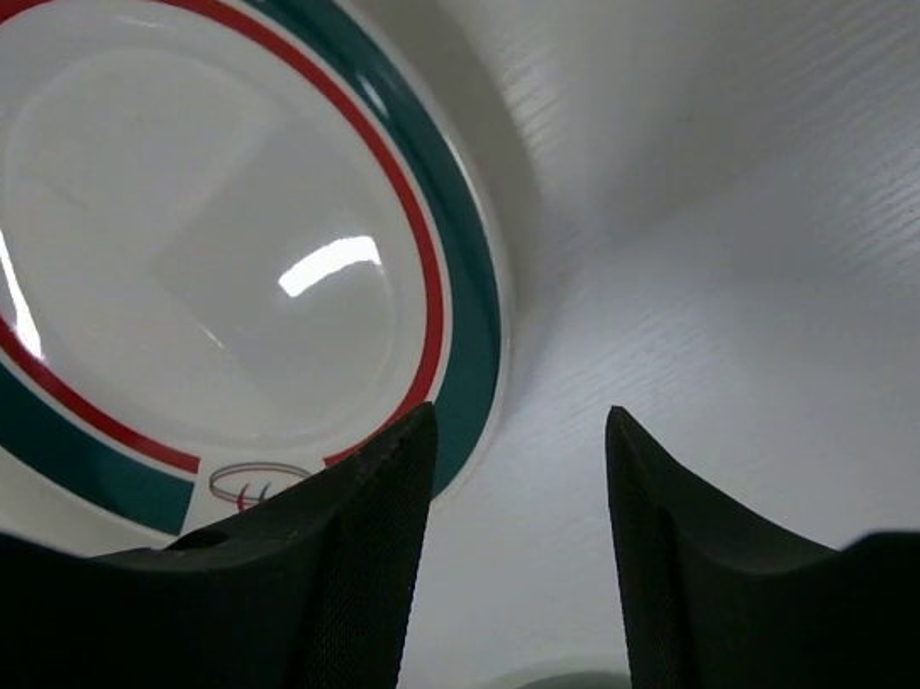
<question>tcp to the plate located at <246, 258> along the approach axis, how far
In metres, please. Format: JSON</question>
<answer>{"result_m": 0.057}</answer>
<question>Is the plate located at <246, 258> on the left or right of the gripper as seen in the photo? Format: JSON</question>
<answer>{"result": "left"}</answer>
